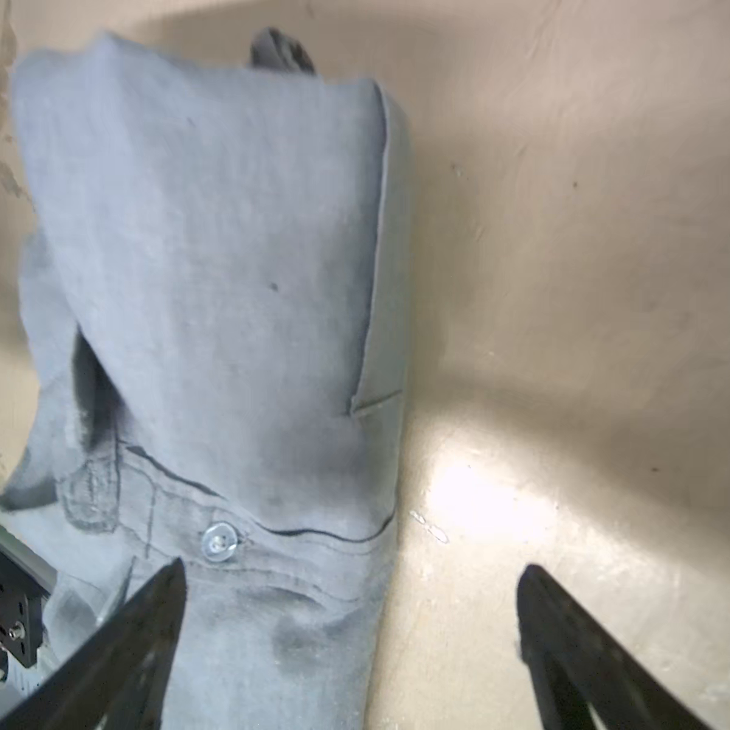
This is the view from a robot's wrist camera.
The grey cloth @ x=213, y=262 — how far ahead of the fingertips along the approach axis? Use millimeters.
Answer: around 37mm
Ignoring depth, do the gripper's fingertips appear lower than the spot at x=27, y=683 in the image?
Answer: no
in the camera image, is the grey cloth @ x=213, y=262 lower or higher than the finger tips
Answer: higher
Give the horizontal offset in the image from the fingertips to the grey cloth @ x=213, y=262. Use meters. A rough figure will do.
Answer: left by 0.03m
